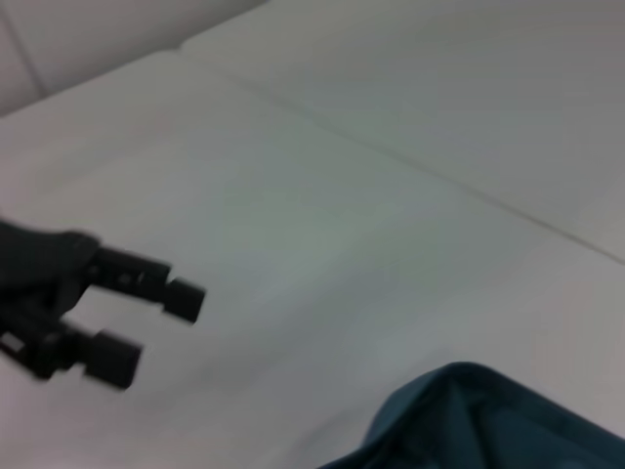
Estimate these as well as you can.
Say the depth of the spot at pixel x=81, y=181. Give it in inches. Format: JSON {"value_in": 22.3}
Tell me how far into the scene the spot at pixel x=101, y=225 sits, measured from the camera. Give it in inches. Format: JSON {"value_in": 20.0}
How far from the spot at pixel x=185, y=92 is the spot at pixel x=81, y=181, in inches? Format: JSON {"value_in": 6.8}
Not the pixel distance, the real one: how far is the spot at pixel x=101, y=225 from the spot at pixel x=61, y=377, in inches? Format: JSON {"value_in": 6.3}
